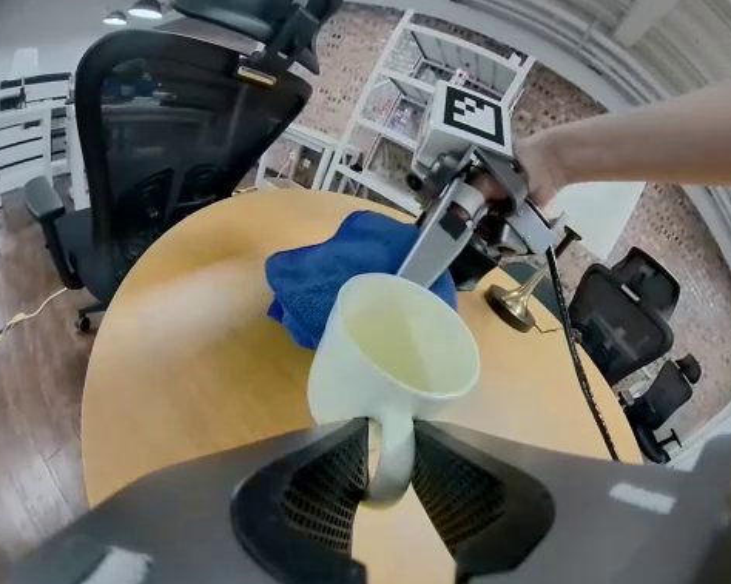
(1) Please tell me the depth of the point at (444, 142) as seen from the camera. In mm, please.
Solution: Close to 159 mm.
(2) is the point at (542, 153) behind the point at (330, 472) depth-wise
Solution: Yes
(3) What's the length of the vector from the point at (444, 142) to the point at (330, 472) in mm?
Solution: I get 213 mm.
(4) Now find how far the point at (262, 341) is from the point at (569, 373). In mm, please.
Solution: Roughly 558 mm.
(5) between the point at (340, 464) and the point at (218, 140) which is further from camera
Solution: The point at (218, 140) is further.
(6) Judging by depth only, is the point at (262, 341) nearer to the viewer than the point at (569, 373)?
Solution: Yes
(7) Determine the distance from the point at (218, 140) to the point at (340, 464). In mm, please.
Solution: Somewhere around 640 mm.
